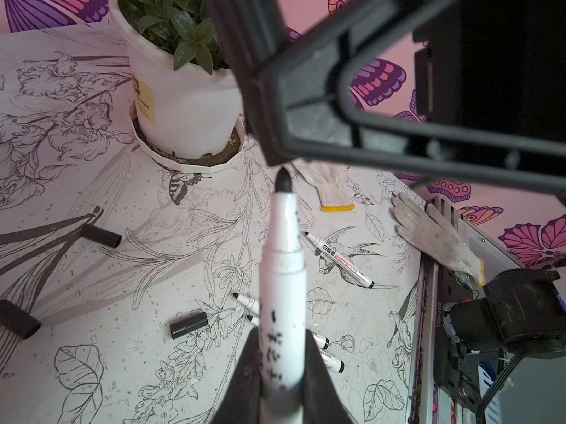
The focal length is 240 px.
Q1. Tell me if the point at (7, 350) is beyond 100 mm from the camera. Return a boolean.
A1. True

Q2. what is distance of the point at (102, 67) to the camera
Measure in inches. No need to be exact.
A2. 14 in.

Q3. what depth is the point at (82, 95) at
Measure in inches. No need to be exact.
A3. 13 in.

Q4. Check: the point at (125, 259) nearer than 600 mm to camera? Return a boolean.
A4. True

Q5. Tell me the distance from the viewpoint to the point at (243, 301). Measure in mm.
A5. 272 mm.

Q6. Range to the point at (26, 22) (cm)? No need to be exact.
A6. 34 cm.

